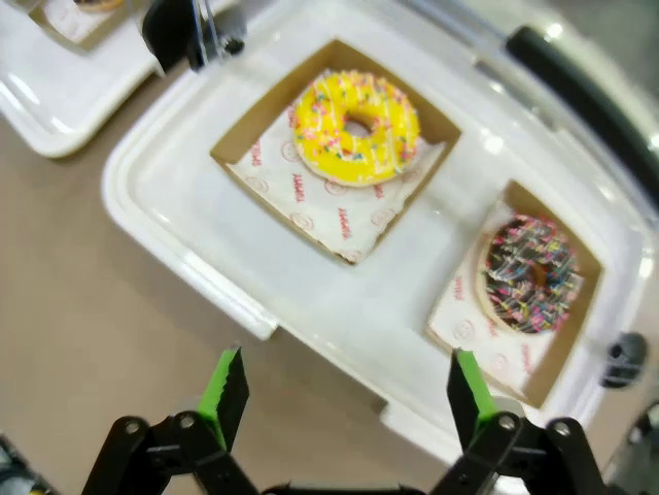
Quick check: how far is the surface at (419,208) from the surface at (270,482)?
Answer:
It comes to 24.6 cm.
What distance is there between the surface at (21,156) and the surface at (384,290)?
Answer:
They're about 35.6 cm apart.
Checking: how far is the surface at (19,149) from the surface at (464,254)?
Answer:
Straight line: 42.1 cm.
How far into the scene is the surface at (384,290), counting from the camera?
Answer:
Its depth is about 27.4 cm.
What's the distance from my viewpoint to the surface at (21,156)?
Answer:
Around 25.8 cm.
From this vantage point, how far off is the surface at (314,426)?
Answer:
About 26.4 cm.
